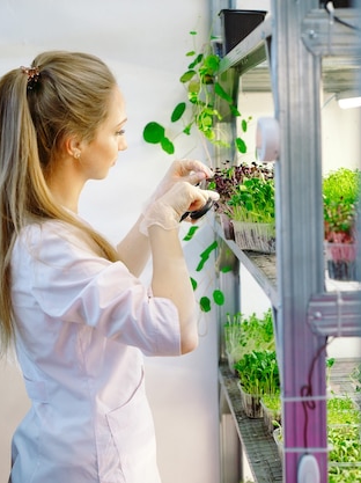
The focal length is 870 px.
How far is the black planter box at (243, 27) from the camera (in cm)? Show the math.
Edge pixels: (219, 14), (266, 14)
Physical size: about 16.3 cm
Size in the image = 266 - 219 = 47 px
Distance = focal length * physical size / size in the image = 870 * 16.3 / 47 = 301.7 cm
